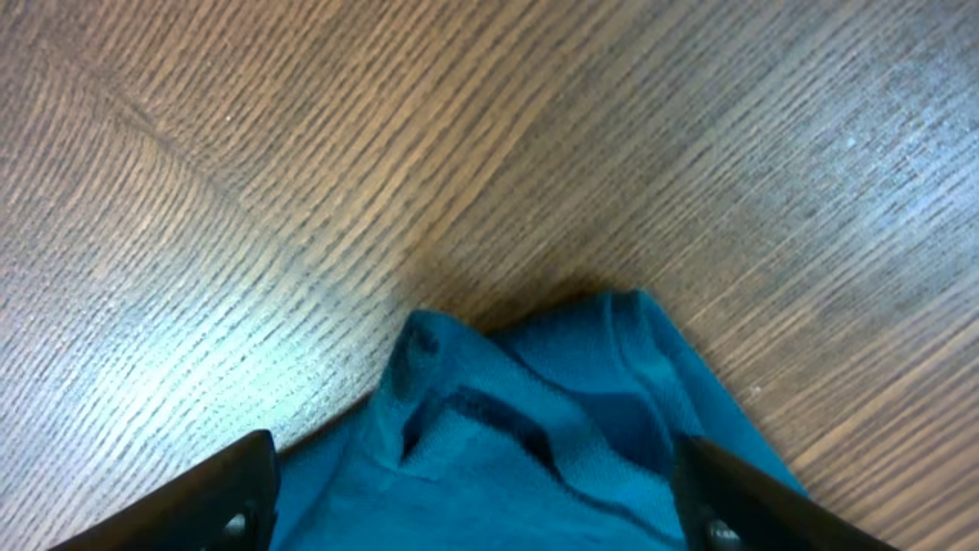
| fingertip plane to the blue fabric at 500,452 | 0.9 inches |
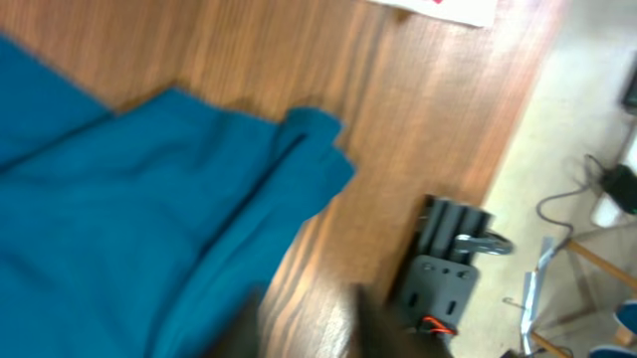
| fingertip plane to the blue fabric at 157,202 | 6.8 inches |
